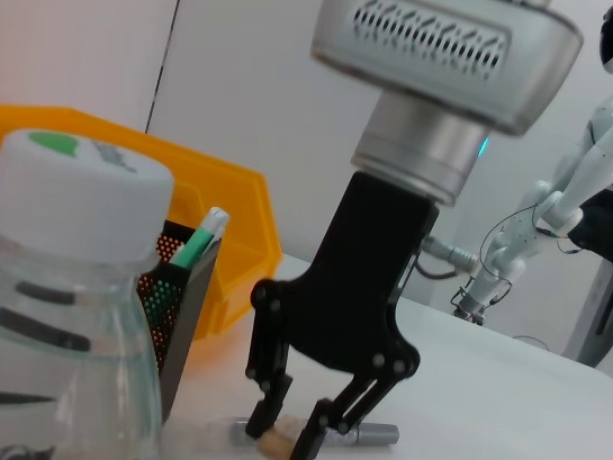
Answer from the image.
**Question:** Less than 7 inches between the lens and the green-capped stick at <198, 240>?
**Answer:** no

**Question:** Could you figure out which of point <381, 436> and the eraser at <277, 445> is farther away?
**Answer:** point <381, 436>

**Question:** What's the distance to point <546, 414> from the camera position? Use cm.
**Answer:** 57.2 centimetres

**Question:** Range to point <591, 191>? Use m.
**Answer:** 1.785 metres

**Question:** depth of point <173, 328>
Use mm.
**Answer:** 317 millimetres

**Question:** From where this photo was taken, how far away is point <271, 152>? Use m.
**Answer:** 0.828 metres

